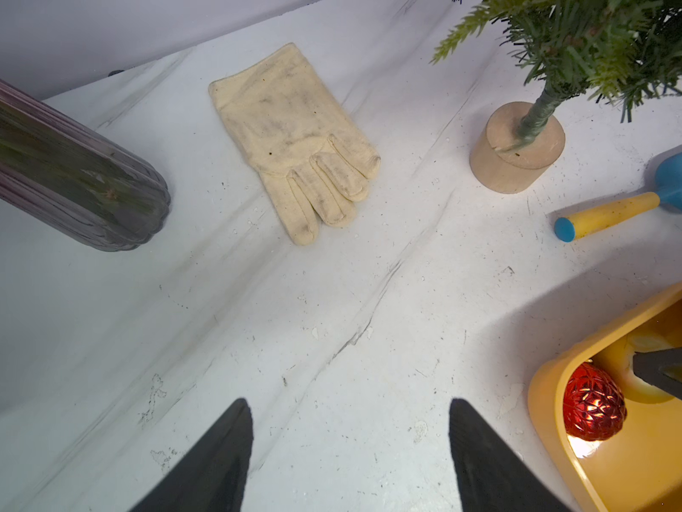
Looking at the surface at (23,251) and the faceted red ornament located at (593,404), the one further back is the surface at (23,251).
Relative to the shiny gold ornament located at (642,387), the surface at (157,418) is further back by 6.4 cm.
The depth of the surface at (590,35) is 12.4 cm.
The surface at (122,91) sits 40.5 cm from the camera.
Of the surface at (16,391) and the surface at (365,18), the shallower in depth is the surface at (16,391).
